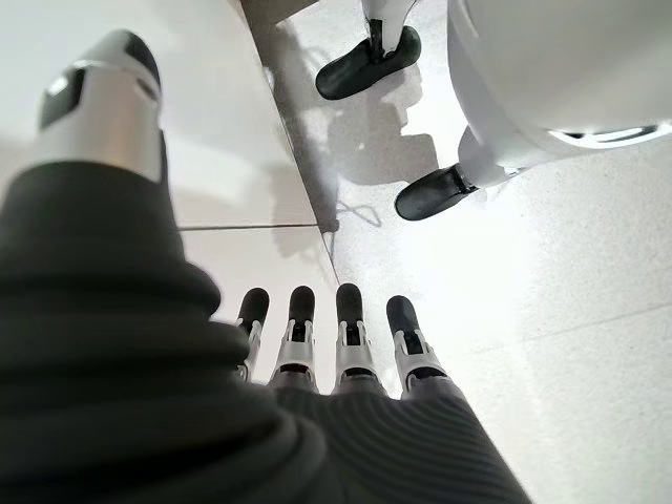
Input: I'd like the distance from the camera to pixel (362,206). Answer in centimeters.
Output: Roughly 58.6 centimeters.
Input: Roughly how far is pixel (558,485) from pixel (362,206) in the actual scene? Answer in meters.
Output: Roughly 0.531 meters.
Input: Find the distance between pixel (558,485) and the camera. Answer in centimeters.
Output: Roughly 52.4 centimeters.
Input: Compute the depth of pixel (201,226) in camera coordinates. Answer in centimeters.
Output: Roughly 22.8 centimeters.
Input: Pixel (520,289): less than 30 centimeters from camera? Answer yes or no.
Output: No.
